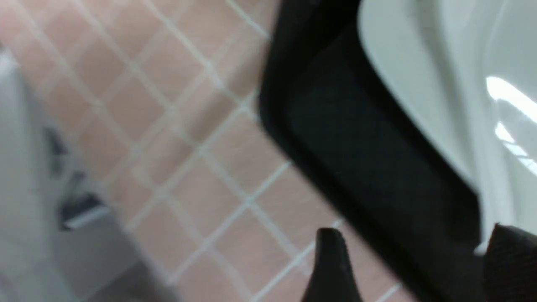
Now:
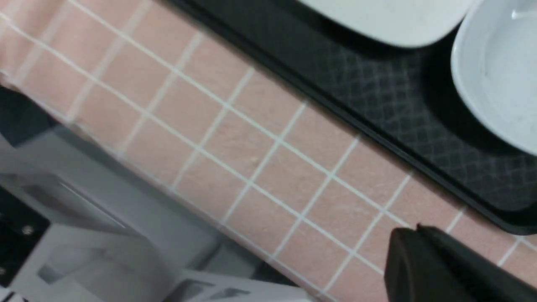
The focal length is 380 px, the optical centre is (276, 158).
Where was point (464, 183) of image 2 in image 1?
out of view
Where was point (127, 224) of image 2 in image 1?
out of view
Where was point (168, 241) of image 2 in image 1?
out of view
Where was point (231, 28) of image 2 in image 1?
[387, 230]
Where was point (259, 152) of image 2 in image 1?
out of view
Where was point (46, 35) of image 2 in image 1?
[172, 184]
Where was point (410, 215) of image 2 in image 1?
out of view
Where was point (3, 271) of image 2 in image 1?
out of view
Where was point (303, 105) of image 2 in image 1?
out of view
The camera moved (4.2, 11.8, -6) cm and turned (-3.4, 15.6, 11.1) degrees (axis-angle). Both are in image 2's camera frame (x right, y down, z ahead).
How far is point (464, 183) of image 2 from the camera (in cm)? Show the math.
Match in image 1: out of view, so can't triangulate
Depth ≈ 28.7 cm
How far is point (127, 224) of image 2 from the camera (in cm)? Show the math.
Match in image 1: out of view, so can't triangulate
Depth ≈ 55.0 cm
